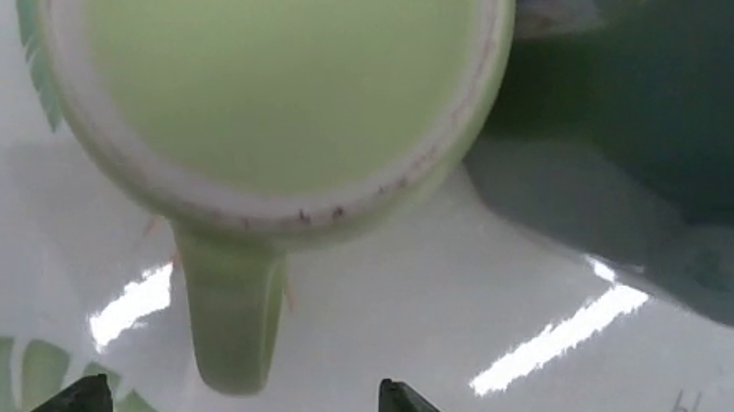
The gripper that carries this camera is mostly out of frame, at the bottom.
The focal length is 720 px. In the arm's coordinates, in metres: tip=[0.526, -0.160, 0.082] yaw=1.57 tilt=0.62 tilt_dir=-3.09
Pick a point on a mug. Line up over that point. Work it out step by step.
Mug: at (278, 27)
Going straight down, the gripper lands at: (243, 392)
Error right in the picture ≈ 0.008 m
Error up in the picture ≈ 0.066 m
Picture right, in the arm's axes = (cos(yaw), sin(yaw)) = (cos(1.57), sin(1.57)) = (0.001, 1.000)
Picture up, in the arm's axes = (-sin(yaw), cos(yaw)) = (-1.000, 0.001)
Move = error right · picture right + error up · picture up = 0.008 · (0.001, 1.000) + 0.066 · (-1.000, 0.001) = (-0.066, 0.008) m
Goal = tip + move = (0.526, -0.160) + (-0.066, 0.008) = (0.460, -0.152) m
Length of the move = √((-0.066)² + 0.008²) = 0.066 m
Lined up before moving (within 0.02 m)? 0.066 ≥ 0.02, so no
